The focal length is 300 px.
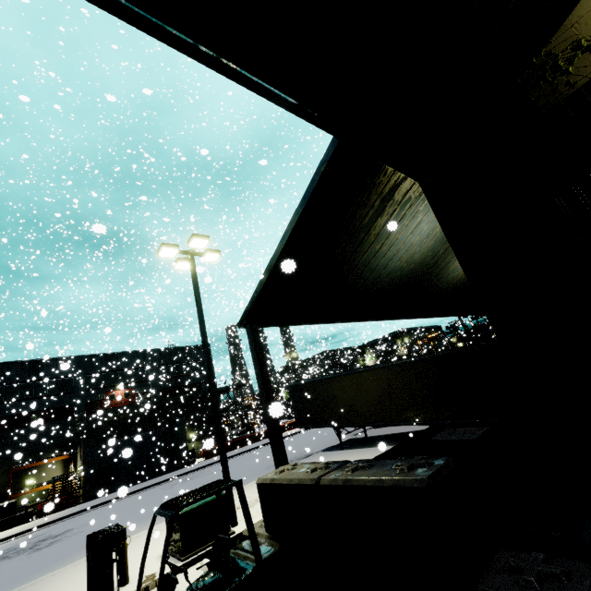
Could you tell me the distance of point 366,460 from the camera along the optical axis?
4812mm

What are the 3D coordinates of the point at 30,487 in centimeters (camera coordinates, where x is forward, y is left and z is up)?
(2877, 2584, -1865)

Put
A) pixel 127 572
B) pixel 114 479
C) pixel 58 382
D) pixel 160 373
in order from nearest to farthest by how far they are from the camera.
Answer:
pixel 127 572 < pixel 114 479 < pixel 58 382 < pixel 160 373

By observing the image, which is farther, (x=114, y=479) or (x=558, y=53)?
(x=114, y=479)

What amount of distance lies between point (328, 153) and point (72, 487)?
120 ft

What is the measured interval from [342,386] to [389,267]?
8.64 meters

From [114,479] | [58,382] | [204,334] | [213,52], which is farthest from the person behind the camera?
[58,382]

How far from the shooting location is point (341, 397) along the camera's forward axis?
16.2 meters

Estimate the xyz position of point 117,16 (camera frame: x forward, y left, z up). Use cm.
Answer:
(177, 106, 167)

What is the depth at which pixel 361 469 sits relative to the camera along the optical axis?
4551 mm

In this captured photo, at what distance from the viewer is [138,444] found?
2898 cm

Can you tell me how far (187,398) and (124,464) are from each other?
13.2m

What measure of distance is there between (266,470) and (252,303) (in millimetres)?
14501

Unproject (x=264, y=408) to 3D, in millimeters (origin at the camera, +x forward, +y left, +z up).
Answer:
(7621, 798, -2917)

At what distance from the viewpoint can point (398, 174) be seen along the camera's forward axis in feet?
23.3

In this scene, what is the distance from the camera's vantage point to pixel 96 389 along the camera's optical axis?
1383 inches

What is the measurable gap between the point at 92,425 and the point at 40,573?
2713cm

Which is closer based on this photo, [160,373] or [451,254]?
[451,254]

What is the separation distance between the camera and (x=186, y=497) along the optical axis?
4586mm

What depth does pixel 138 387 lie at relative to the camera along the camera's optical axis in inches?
1489

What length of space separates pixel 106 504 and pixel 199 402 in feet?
64.7

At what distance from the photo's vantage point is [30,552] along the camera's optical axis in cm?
1415

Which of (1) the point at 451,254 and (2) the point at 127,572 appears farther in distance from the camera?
(1) the point at 451,254
